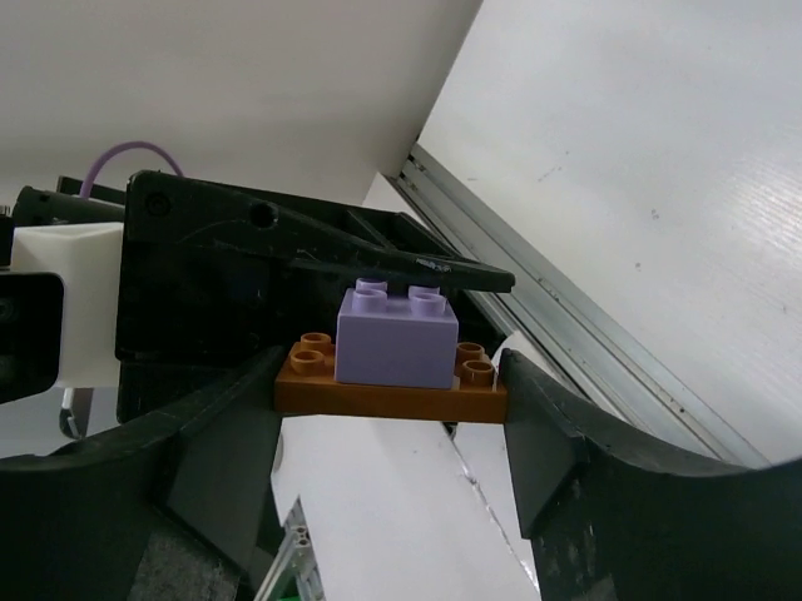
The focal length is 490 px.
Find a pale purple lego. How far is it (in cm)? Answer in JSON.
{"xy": [396, 341], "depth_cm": 12.8}
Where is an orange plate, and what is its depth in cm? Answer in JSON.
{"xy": [310, 395], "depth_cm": 13.0}
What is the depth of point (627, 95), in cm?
41.6
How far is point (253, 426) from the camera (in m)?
0.12
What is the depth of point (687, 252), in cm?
35.1
